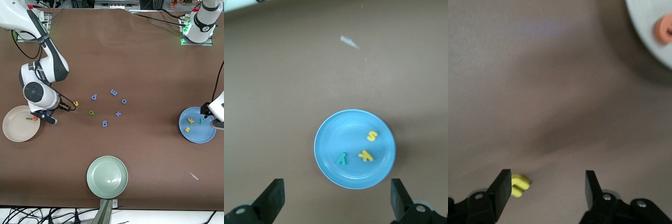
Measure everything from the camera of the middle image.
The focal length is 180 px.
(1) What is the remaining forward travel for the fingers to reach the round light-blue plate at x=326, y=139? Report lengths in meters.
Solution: 0.290m.
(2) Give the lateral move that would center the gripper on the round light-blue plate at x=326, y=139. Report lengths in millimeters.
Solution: About 47mm to the left.
